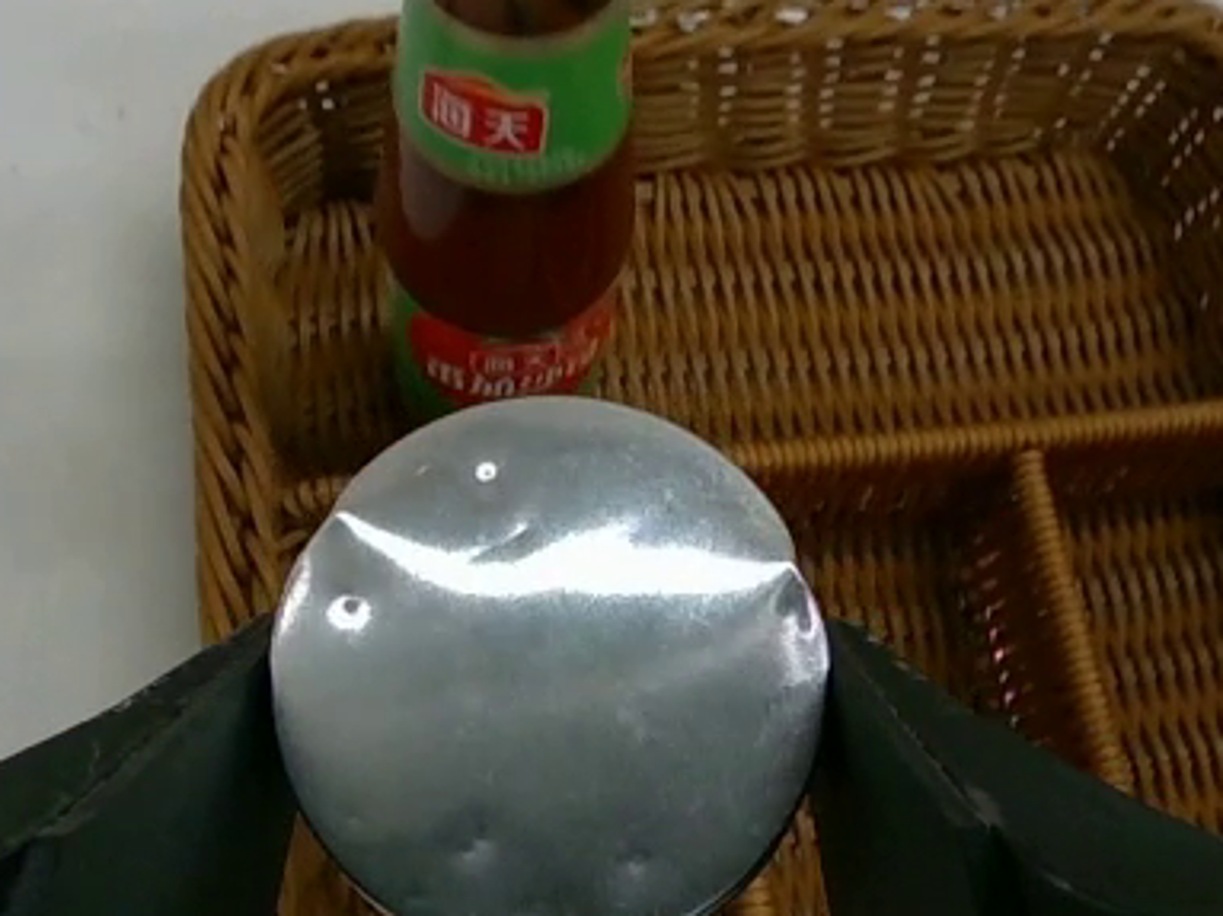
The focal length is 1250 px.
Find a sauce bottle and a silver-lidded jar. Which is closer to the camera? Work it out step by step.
Sauce bottle: at (506, 212), depth ≈ 21.9 cm
Silver-lidded jar: at (547, 652), depth ≈ 12.6 cm
Compare the depths: 12.6 < 21.9
Closer: silver-lidded jar
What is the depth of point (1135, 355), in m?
0.364
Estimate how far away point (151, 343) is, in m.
0.338
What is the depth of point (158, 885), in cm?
10.1
